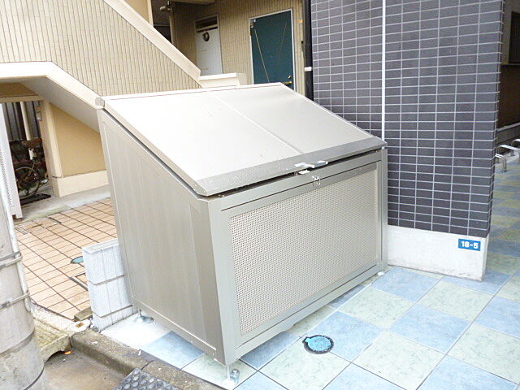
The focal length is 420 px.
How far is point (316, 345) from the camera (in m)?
2.057
